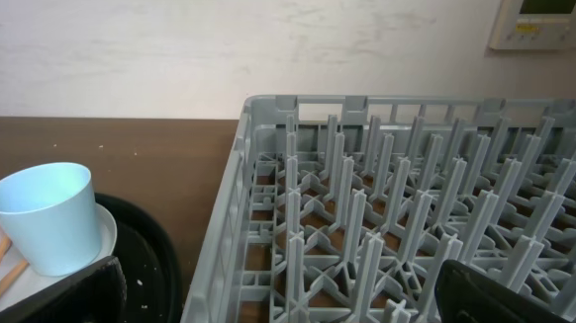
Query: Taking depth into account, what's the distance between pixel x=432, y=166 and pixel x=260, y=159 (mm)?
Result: About 225 millimeters.
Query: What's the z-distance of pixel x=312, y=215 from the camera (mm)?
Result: About 368 millimeters.
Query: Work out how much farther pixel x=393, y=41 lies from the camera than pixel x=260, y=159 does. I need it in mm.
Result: About 96 millimeters.
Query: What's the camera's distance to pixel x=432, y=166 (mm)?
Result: About 398 millimeters.
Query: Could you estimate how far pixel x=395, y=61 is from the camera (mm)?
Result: About 574 millimeters.
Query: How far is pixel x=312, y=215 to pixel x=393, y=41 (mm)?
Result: About 363 millimeters.
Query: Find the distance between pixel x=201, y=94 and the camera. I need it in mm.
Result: About 606 millimeters.
